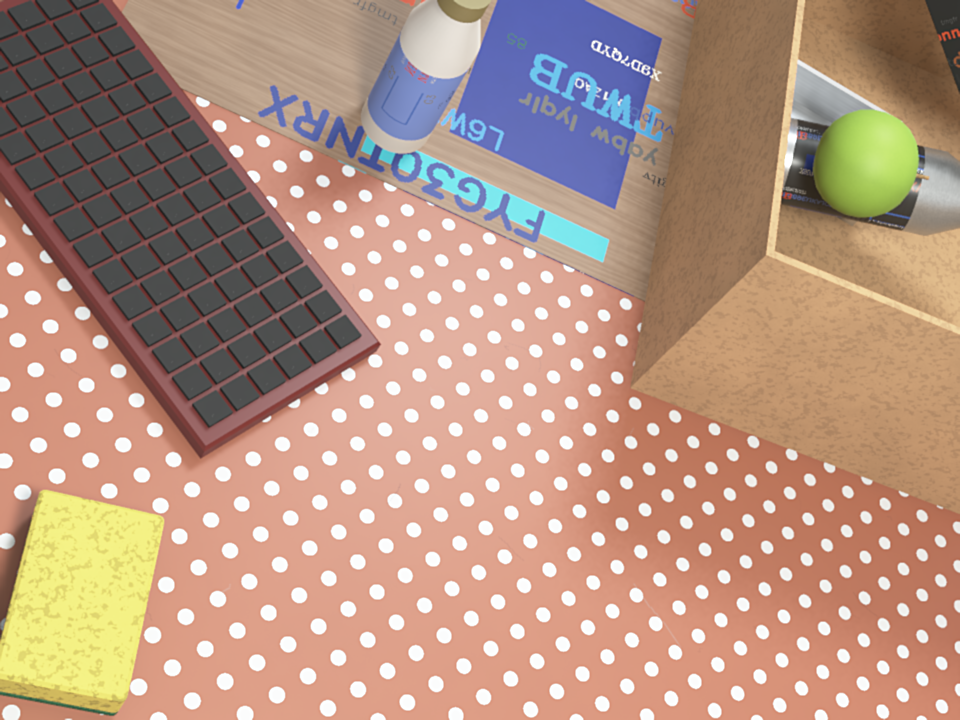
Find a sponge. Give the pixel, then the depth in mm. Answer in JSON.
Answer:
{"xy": [78, 604], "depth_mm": 753}

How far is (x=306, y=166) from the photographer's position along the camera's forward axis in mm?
956

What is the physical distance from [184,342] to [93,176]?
11.5 cm

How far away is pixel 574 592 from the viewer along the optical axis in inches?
35.04

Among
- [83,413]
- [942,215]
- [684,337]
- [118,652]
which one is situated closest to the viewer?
[118,652]

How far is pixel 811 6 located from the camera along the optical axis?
1.17 metres

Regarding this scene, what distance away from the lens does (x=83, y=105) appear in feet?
2.95

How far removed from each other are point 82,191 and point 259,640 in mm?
275

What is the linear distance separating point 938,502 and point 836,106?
0.30m

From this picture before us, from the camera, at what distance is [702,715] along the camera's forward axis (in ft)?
2.90

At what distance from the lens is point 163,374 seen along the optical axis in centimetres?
84.3

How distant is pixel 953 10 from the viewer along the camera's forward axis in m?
0.96

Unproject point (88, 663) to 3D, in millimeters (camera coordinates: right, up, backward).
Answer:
(-190, -147, -742)

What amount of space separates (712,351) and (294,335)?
24.8 cm

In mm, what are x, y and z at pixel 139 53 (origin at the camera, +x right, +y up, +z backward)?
(-206, 186, -928)

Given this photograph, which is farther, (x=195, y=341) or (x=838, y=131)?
(x=838, y=131)

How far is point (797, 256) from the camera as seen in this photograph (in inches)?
41.94

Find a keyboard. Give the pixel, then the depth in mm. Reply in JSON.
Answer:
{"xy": [161, 225], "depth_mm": 881}

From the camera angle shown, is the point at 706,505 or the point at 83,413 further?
the point at 706,505
